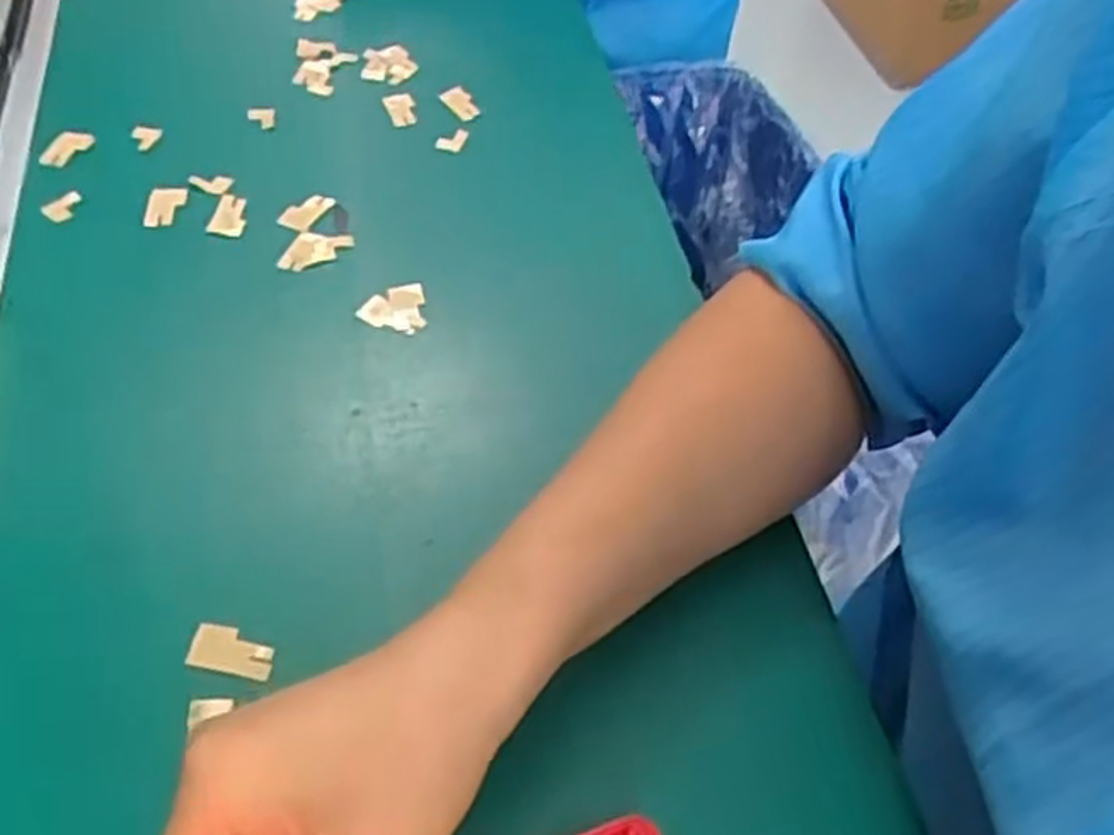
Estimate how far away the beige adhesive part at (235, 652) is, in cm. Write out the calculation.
Edge pixels: (190, 642), (273, 660)
Physical span ≈ 2.8 cm
Span in pixels = √((273 − 190)² + (660 − 642)²) = 85 px
Focal length ≈ 1060 px
Distance from the camera = focal length × physical span / span in pixels = 1060 × 2.8 / 85 = 34.9 cm
